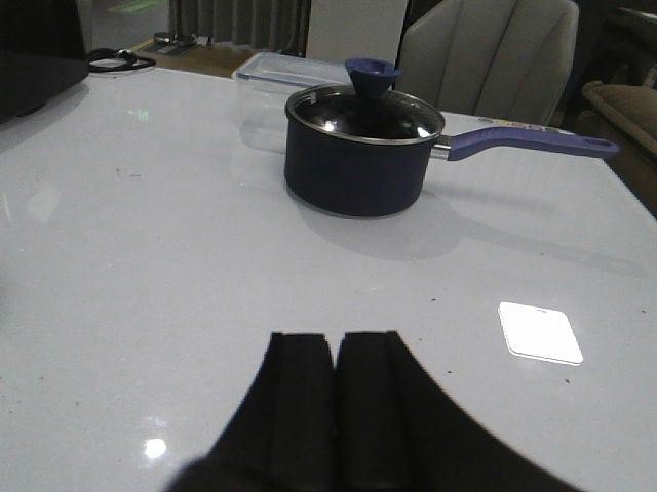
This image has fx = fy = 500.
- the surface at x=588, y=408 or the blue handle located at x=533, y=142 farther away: the blue handle located at x=533, y=142
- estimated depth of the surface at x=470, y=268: 0.487 m
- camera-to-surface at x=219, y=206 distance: 0.522 m
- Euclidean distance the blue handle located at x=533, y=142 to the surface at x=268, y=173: 0.293 m
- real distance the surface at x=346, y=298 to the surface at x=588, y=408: 0.191 m
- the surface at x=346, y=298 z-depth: 0.422 m
